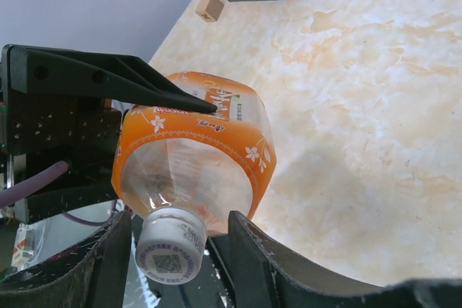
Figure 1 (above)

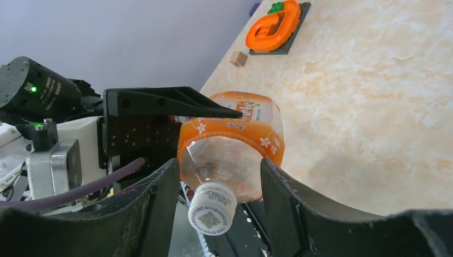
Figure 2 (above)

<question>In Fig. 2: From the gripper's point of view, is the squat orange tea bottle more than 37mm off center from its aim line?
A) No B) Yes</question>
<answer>A) No</answer>
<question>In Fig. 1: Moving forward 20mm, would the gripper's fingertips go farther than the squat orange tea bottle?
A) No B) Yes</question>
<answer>A) No</answer>
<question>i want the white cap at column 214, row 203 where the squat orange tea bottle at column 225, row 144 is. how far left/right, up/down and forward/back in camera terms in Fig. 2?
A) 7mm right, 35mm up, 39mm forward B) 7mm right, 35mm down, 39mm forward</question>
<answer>A) 7mm right, 35mm up, 39mm forward</answer>
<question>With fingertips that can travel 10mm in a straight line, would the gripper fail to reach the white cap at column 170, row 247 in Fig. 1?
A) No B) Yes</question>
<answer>B) Yes</answer>
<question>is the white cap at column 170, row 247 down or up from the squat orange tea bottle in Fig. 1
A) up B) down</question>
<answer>B) down</answer>
